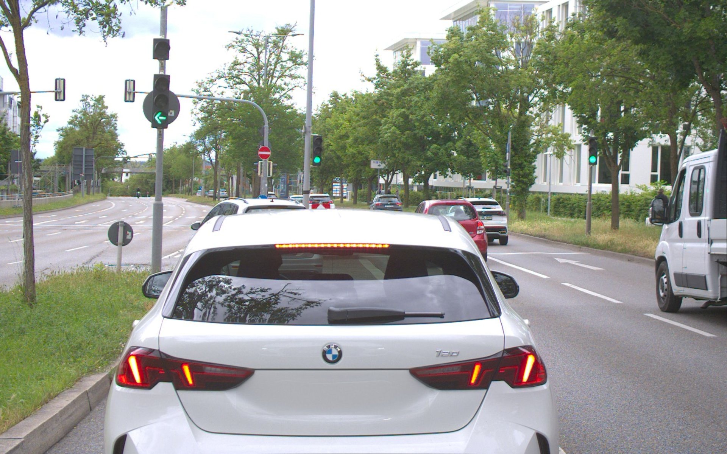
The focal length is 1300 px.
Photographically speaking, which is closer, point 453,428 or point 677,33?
point 453,428

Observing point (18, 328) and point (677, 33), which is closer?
point (18, 328)

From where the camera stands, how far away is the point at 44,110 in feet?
44.8

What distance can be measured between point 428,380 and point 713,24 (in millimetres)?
27084

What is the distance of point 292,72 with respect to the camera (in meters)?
74.0

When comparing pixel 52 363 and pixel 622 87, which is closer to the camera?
pixel 52 363

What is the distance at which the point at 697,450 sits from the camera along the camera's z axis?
8.15 meters

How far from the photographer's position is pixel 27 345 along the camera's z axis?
36.8 ft

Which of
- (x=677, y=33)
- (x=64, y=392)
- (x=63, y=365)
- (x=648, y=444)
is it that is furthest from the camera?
(x=677, y=33)

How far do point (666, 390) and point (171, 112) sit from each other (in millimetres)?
11647

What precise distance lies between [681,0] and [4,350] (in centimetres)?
2426

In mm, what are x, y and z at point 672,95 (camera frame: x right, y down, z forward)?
(8573, -3484, 35744)

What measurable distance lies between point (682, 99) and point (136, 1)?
26976 mm

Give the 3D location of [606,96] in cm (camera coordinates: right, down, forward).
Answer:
(679, -347, 3596)

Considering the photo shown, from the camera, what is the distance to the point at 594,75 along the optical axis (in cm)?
3663

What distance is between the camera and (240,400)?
4.70 metres

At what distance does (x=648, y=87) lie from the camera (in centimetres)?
3813

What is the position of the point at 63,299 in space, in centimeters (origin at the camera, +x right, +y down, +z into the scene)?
(-333, 86, 1453)

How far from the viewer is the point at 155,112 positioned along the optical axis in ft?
68.4

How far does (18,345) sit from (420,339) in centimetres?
733

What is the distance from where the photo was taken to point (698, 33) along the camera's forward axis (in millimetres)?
29302

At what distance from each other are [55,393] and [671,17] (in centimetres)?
2403

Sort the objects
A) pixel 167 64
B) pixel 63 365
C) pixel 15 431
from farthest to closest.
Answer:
pixel 167 64 → pixel 63 365 → pixel 15 431
